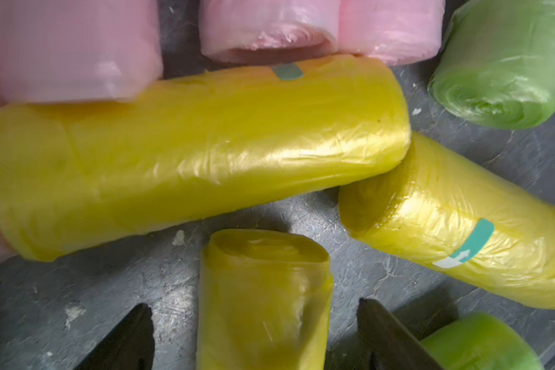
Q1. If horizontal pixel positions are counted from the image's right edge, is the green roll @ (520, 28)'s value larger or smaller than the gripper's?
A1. smaller

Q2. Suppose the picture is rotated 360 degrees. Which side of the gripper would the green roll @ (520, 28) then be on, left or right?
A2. right

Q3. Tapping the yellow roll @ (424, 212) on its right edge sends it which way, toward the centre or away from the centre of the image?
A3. toward the centre

